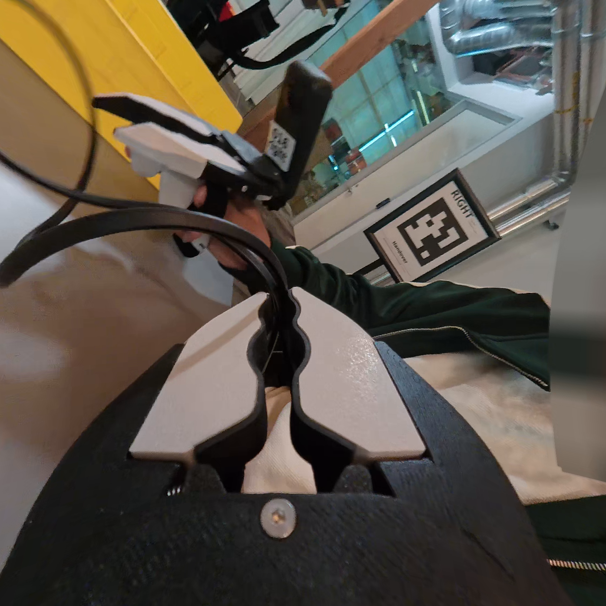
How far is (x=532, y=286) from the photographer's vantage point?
2.560m

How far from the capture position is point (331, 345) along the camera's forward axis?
0.094m

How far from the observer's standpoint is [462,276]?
292.1 cm

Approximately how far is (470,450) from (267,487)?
0.974ft

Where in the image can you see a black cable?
(143, 215)

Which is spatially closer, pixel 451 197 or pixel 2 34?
pixel 2 34

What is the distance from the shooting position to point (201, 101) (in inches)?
18.36

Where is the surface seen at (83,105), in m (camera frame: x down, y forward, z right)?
(-0.200, 0.298, -0.225)

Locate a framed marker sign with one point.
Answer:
(431,228)

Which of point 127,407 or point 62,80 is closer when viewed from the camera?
point 127,407

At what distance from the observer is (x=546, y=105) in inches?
107.63

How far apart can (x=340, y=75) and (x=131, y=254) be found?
2840mm

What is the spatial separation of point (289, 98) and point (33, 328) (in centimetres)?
26.0

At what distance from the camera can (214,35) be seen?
65.73 inches

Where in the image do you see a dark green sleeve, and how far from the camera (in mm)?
[409,313], 440 mm

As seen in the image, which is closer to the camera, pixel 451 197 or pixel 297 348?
pixel 297 348

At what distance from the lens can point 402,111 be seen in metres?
5.228

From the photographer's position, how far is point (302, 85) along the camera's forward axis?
0.250m

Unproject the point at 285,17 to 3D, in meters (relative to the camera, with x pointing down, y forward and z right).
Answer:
(-4.735, 5.192, -0.324)

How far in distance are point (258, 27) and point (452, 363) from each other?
206.6 cm
